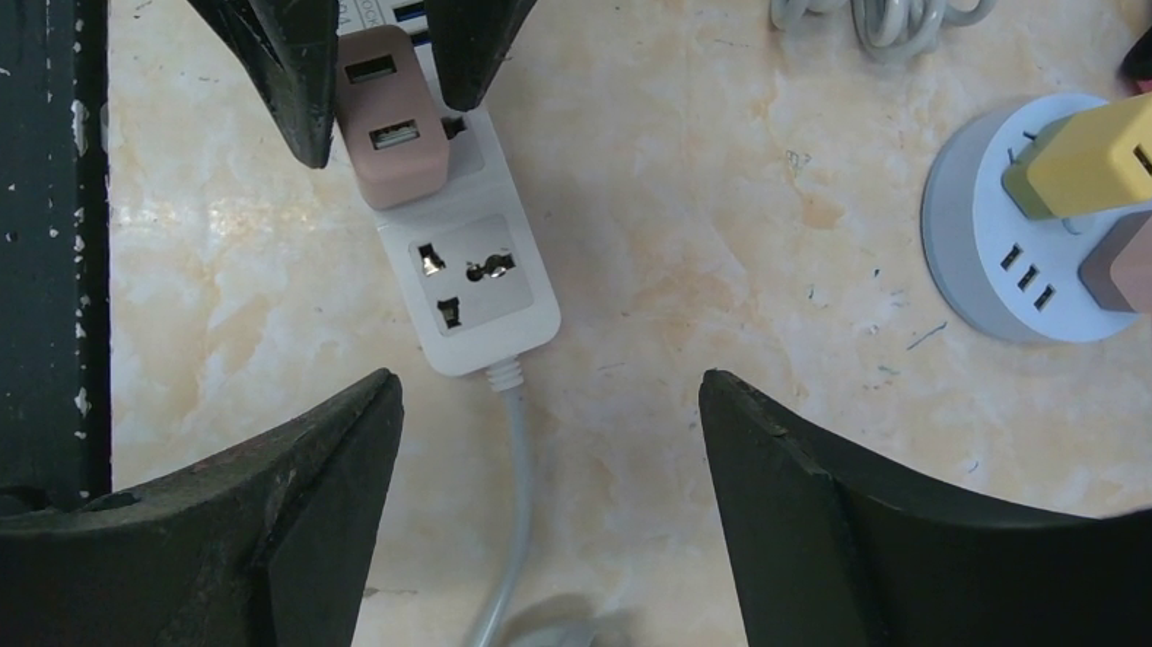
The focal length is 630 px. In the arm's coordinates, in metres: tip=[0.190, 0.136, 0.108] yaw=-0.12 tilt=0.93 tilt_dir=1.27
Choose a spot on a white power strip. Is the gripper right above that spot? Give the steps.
White power strip: at (455, 235)
Where the gripper would land: (507, 366)
Error right in the image: about -0.020 m
Error up in the image: about 0.045 m
Image right, in the arm's axes = (cos(yaw), sin(yaw)) = (cos(-0.12), sin(-0.12)) = (0.993, -0.120)
Image up, in the arm's axes = (-sin(yaw), cos(yaw)) = (0.120, 0.993)
Move = error right * image right + error up * image up = -0.020 * (0.993, -0.120) + 0.045 * (0.120, 0.993) = (-0.014, 0.047) m
Goal = tip + move = (0.190, 0.136) + (-0.014, 0.047) = (0.176, 0.183) m
Distance to move = sqrt((-0.014)^2 + 0.047^2) = 0.049 m
Lined up (within 0.02 m)? 0.049 >= 0.02, so no
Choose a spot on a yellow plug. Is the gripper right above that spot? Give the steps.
Yellow plug: at (1100, 162)
Where the gripper would land: (507, 366)
Error right in the image: about 0.203 m
Error up in the image: about 0.073 m
Image right, in the arm's axes = (cos(yaw), sin(yaw)) = (cos(-0.12), sin(-0.12)) = (0.993, -0.120)
Image up, in the arm's axes = (-sin(yaw), cos(yaw)) = (0.120, 0.993)
Move = error right * image right + error up * image up = 0.203 * (0.993, -0.120) + 0.073 * (0.120, 0.993) = (0.210, 0.048) m
Goal = tip + move = (0.190, 0.136) + (0.210, 0.048) = (0.400, 0.184) m
Distance to move = sqrt(0.210^2 + 0.048^2) = 0.215 m
Lined up (within 0.02 m)? 0.215 >= 0.02, so no
